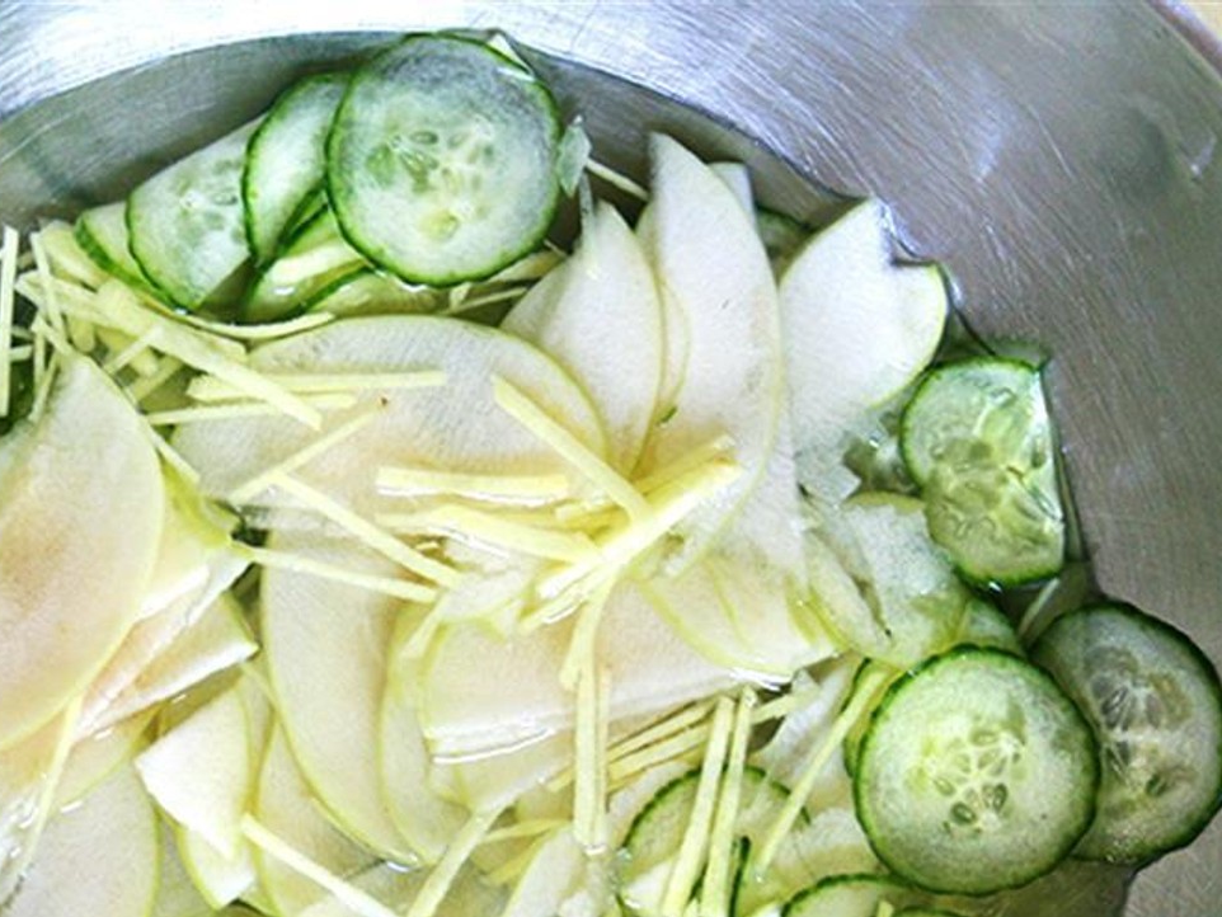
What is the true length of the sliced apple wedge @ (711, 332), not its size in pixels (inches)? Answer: 2.6 inches
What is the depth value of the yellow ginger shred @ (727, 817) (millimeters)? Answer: 474 millimeters
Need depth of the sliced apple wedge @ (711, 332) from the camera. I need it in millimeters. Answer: 487 millimeters
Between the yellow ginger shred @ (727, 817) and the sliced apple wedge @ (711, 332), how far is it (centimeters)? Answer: 8.2 centimeters
